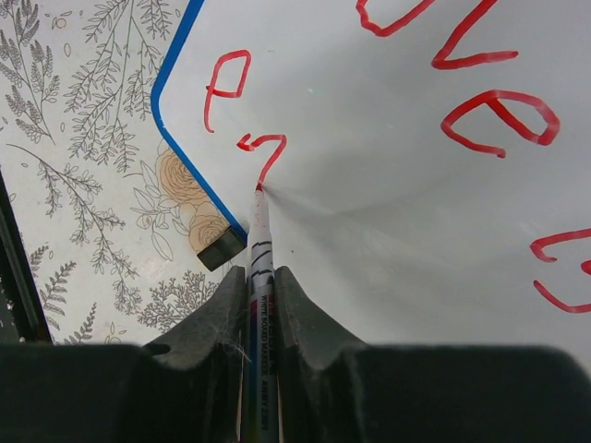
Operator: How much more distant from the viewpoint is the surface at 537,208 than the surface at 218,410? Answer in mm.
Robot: 69 millimetres.
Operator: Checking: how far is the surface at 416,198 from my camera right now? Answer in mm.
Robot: 152 millimetres.
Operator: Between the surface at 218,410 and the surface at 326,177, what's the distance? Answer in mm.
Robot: 124 millimetres.
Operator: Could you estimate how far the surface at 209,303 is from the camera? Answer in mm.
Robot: 105 millimetres.
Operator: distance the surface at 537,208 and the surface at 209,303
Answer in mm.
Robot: 104 millimetres.
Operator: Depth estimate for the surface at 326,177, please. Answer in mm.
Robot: 172 millimetres.
